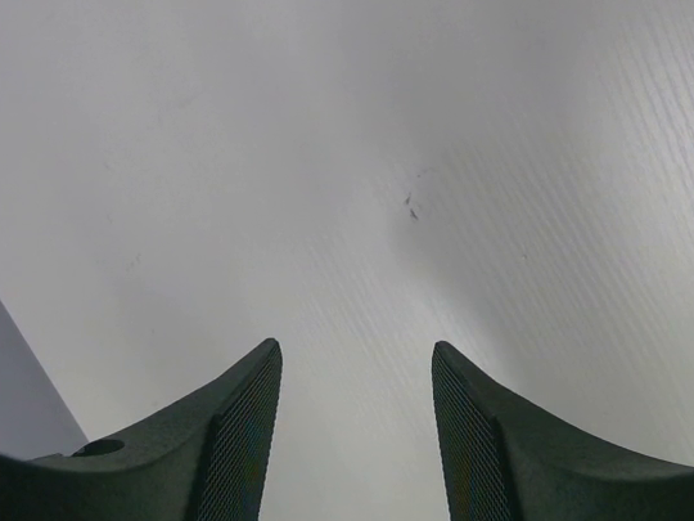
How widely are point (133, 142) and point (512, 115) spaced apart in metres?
0.213

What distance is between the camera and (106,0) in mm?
284

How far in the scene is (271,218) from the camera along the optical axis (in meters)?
0.286

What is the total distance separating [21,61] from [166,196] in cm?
12.1

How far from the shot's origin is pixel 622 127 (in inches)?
8.99

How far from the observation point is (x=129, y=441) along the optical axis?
7.3 cm

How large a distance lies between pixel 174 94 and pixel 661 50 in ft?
0.801

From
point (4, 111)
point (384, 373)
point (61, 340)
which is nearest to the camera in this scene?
point (384, 373)

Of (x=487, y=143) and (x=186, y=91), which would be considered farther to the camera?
(x=186, y=91)

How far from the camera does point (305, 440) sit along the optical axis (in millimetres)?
313

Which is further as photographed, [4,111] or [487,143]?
[4,111]

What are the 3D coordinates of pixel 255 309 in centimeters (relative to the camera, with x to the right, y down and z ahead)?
(-5.5, 3.0, 30.2)

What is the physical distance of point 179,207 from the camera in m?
0.301

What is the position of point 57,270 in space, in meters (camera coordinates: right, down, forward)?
(-0.193, 0.007, 0.337)

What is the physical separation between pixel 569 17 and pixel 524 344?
6.23 inches

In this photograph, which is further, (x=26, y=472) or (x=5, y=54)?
(x=5, y=54)

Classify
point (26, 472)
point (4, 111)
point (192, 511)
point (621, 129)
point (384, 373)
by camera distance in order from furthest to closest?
point (4, 111), point (384, 373), point (621, 129), point (192, 511), point (26, 472)

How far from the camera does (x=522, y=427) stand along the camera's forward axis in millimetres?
82

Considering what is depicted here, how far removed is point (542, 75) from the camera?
23.3 cm

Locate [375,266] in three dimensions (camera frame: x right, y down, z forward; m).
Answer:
(0.016, 0.004, 0.276)

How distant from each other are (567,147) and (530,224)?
1.58 inches

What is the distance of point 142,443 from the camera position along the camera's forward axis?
0.071 metres

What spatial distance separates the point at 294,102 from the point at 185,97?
2.56 inches
